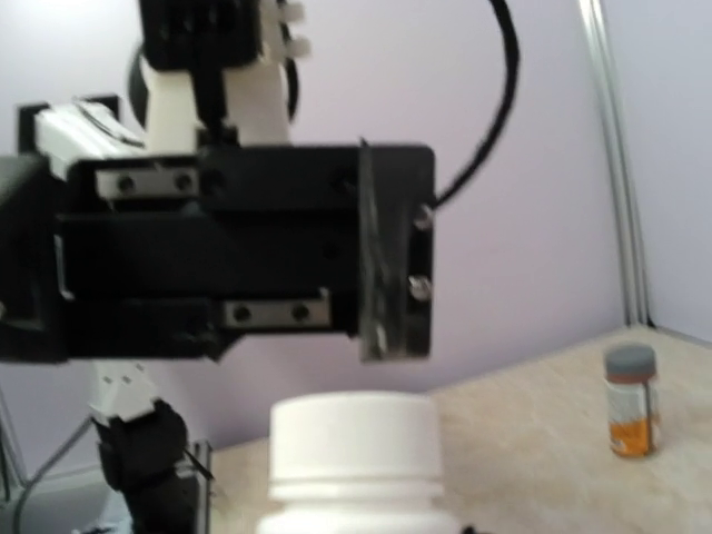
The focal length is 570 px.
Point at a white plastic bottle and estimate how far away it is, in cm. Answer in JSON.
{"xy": [357, 458], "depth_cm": 7.7}
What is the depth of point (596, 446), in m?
0.564
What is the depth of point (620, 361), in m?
0.513
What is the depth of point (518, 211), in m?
0.867
